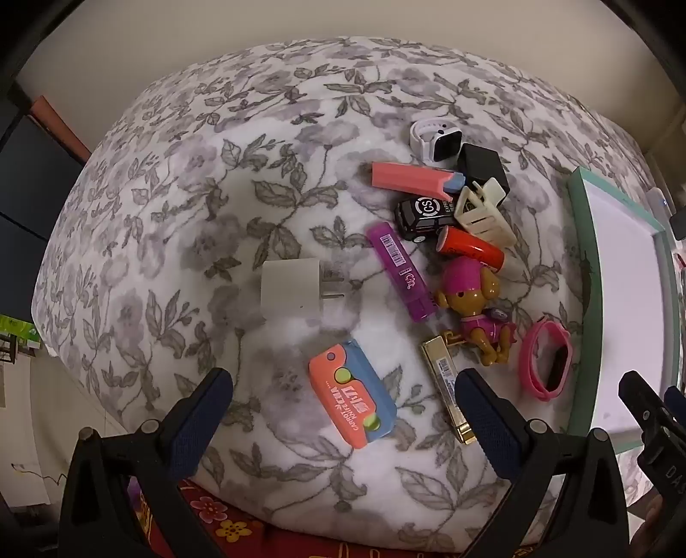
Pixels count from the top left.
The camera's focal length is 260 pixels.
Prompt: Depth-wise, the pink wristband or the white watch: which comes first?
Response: pink wristband

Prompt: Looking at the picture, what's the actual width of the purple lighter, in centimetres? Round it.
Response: 2

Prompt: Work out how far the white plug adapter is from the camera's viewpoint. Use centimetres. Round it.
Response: 18

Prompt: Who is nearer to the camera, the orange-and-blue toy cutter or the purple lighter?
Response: orange-and-blue toy cutter

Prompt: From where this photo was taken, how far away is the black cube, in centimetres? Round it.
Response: 18

